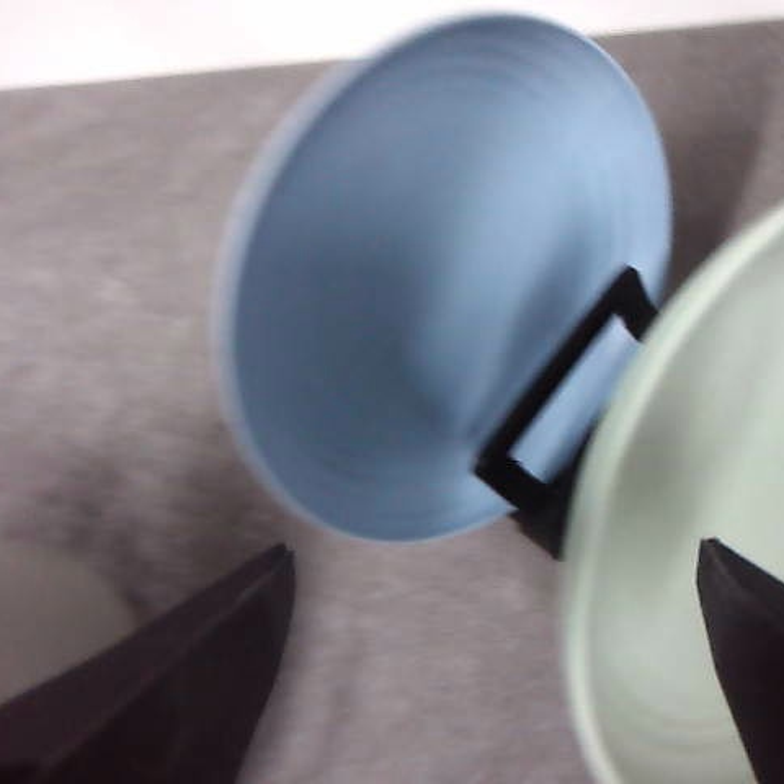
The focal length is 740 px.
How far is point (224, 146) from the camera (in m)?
0.547
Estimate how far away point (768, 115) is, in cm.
40.1
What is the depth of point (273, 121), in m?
0.540
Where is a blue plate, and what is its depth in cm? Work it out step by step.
Location: (438, 213)
Edge pixels: (274, 491), (587, 39)
Apparent size = √((587 - 274)² + (491 - 39)²) = 550 px
Real size ≈ 19.1 cm
Distance = focal length · real size / apparent size = 740 · 19.1 / 550 = 25.7 cm
